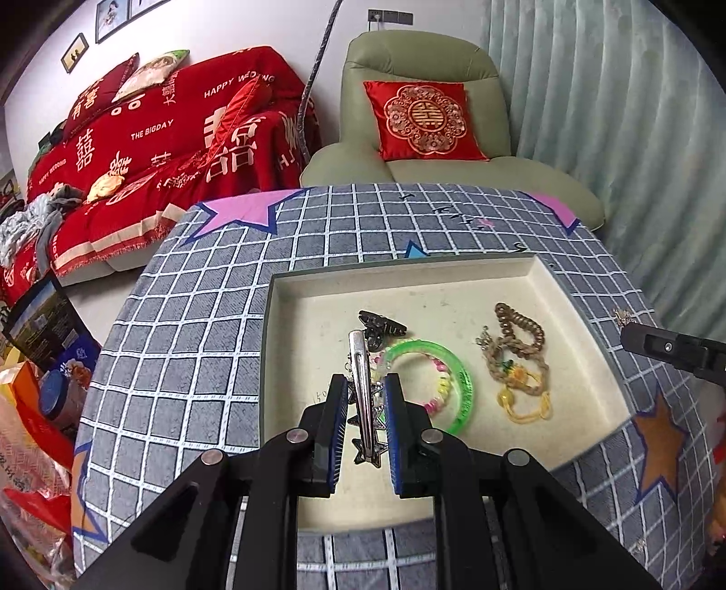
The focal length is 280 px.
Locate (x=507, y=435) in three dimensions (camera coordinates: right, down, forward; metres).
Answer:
(0.107, 0.094, 0.178)

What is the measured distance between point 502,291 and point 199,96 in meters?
1.599

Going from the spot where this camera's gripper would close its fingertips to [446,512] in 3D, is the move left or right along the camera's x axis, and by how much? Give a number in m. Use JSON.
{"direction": "right", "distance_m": 0.018}

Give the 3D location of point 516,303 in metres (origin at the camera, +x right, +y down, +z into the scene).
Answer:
(0.160, -0.008, 0.269)

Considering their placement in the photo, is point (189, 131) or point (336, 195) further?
point (189, 131)

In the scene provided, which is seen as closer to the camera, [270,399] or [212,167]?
[270,399]

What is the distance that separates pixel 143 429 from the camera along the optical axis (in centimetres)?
17.0

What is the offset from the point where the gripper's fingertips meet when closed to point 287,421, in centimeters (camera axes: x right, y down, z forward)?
(-5.7, 4.6, 5.6)

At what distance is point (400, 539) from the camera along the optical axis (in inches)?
5.29

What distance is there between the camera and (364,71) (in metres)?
0.856

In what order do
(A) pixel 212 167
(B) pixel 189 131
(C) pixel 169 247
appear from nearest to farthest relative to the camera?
(C) pixel 169 247, (A) pixel 212 167, (B) pixel 189 131

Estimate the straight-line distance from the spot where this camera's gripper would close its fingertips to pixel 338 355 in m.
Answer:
0.099

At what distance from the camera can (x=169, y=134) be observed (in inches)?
38.51

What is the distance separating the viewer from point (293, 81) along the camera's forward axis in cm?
104.1

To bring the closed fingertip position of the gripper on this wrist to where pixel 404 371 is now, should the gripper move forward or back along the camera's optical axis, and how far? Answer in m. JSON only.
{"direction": "forward", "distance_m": 0.086}

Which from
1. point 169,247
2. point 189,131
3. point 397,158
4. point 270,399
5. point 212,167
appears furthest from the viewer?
point 189,131

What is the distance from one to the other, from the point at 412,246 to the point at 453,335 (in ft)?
0.452

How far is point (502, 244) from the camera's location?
34.3 cm

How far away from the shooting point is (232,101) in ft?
2.379

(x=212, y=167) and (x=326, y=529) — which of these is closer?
(x=326, y=529)

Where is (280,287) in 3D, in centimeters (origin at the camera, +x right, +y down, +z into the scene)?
(-8.0, -2.1, 25.3)

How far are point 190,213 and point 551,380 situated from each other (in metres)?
0.572

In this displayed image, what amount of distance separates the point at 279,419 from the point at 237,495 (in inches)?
4.95

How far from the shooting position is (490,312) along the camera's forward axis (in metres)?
0.259

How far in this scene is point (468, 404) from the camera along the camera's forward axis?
0.615 ft

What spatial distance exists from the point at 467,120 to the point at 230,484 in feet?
3.945

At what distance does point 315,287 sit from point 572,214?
53.0cm
